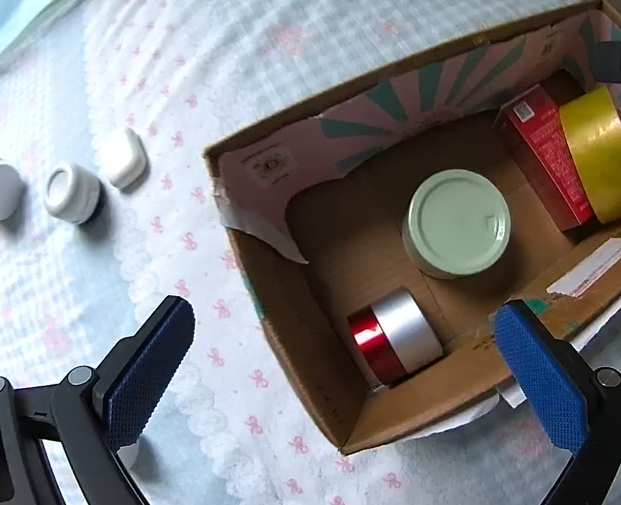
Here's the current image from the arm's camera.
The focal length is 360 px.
How far does the white jar at (70, 192) lie from the point of view of this shot? 26.8 cm
What's the camera depth reading for point (337, 27)? 28.9 cm
How far away does point (277, 478) sit from the point where this was shot? 24.5 cm
So how far away from us is the small white case at (125, 157) in this picture? 29.4 cm
What distance is the pale green lidded jar at (457, 221) from the camera at? 21.1 cm
How much distance separates the camera from the yellow tape roll at (602, 155)? 16.4 cm
How far off is the open cardboard box at (288, 309) from whoever took this picture? 19.0 cm
